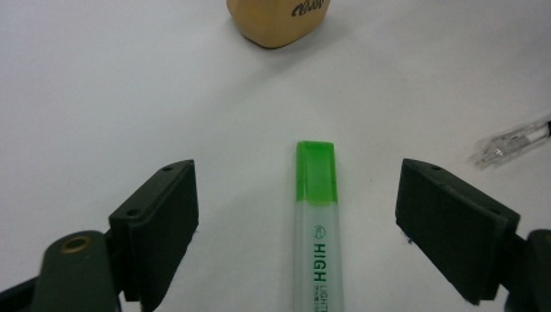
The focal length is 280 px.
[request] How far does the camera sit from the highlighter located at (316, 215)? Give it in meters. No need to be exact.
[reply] The estimated depth of the highlighter located at (316, 215) from the camera is 0.16 m.
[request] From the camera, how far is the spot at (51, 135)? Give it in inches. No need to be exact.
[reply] The range from the camera to the spot at (51, 135) is 7 in.
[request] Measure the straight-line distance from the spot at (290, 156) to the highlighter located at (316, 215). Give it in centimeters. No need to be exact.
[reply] Measured in 3D, the distance from the spot at (290, 156) to the highlighter located at (316, 215) is 5 cm.
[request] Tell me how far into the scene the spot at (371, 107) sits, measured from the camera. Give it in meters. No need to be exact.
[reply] The depth of the spot at (371, 107) is 0.21 m.
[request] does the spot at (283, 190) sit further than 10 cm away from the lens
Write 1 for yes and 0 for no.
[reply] 1
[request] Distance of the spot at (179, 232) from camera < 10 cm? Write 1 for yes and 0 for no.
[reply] 1
